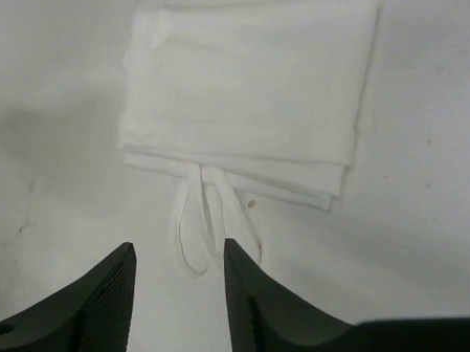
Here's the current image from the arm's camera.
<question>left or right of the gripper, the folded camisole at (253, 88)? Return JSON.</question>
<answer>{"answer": "right"}</answer>
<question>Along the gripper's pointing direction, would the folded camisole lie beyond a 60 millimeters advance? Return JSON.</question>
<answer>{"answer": true}</answer>
